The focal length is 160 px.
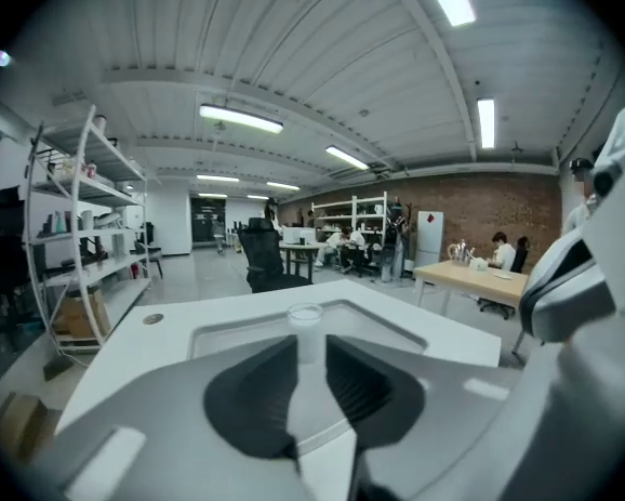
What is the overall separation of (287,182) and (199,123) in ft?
11.158

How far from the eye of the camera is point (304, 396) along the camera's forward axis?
148mm

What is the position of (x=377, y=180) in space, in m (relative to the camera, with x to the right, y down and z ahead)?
(1.682, -1.835, 3.892)

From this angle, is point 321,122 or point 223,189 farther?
point 223,189

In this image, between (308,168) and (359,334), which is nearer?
(359,334)

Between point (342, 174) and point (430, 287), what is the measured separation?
11.667 feet

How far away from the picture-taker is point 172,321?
0.902 ft

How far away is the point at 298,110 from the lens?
1.807 metres

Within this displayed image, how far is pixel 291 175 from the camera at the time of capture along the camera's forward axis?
194.34 inches

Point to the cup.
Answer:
(305,320)

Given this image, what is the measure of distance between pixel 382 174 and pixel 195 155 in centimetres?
444.6

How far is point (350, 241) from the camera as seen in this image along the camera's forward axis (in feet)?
10.509

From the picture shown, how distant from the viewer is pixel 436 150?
2.451m

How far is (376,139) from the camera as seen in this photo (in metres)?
2.550

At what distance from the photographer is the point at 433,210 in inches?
118.96

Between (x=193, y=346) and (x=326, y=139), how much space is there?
3468 millimetres

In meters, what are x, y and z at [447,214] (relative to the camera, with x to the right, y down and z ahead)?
(2.788, -0.773, 2.791)

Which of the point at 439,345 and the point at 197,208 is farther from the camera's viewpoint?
the point at 197,208
